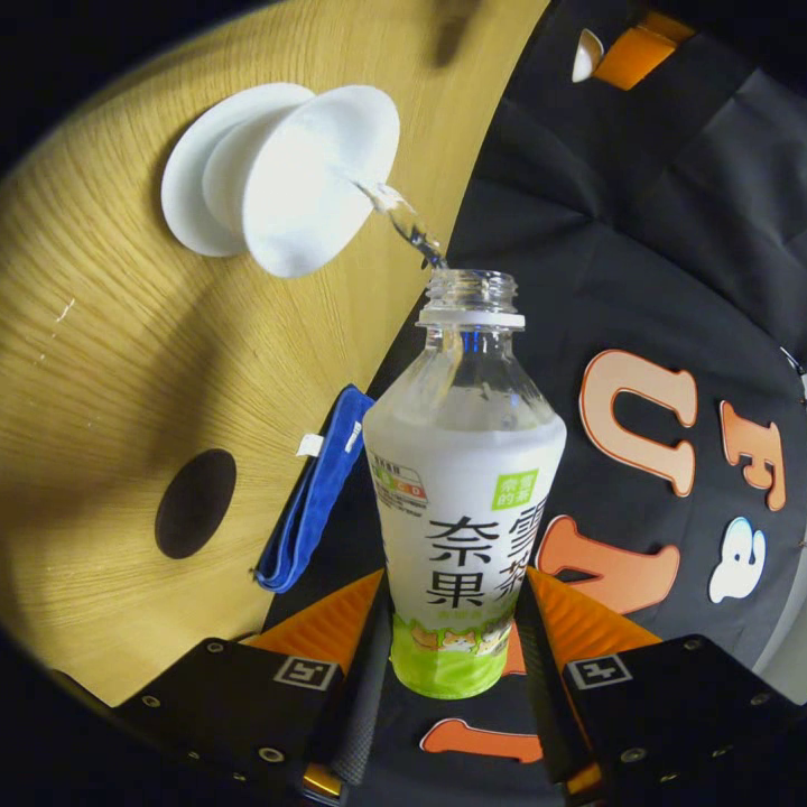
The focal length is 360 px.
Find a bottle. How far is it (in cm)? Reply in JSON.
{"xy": [464, 433], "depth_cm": 7.7}
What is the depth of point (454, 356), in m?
0.088
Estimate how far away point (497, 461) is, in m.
0.076
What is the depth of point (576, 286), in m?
0.609
